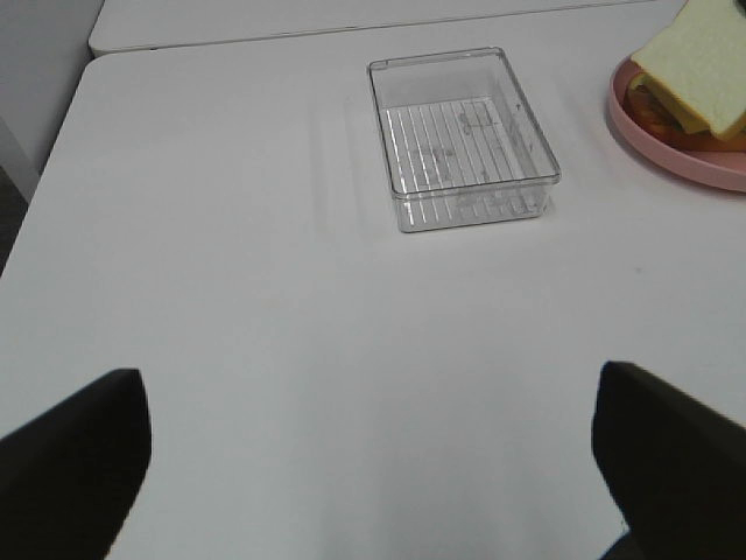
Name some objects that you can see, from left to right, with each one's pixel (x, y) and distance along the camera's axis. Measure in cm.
clear plastic basket: [463, 144]; 55.2 cm
bread slice: [699, 58]; 50.1 cm
pink plate: [722, 169]; 47.1 cm

